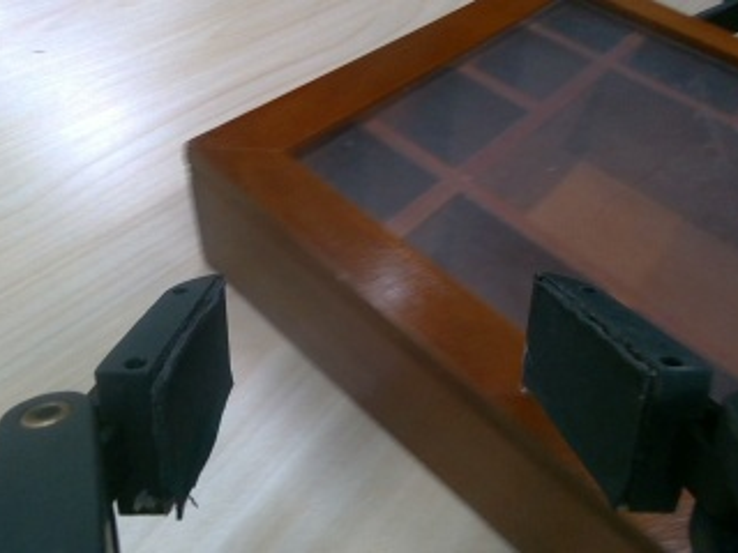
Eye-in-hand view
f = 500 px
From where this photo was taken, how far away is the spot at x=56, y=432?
59 millimeters.
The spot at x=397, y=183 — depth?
190 millimeters.
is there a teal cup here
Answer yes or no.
No.
